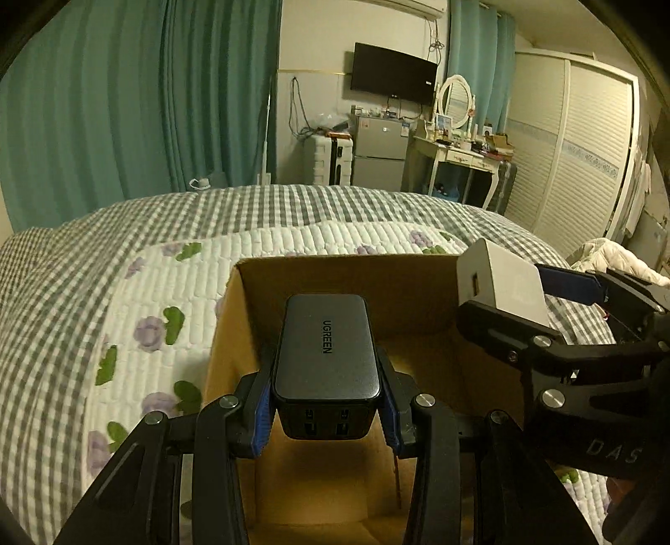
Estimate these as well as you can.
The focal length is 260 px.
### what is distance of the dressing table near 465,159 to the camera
Its depth is about 164.1 cm.

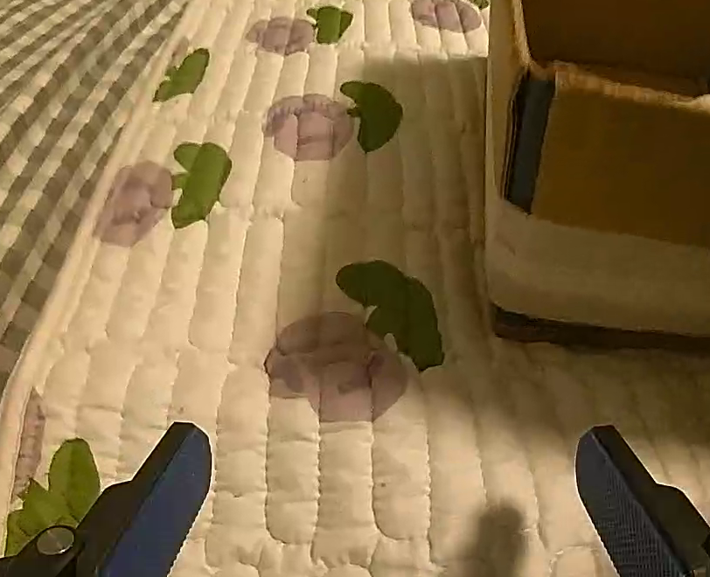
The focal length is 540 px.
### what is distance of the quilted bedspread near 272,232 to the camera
Its depth is about 19.6 cm.

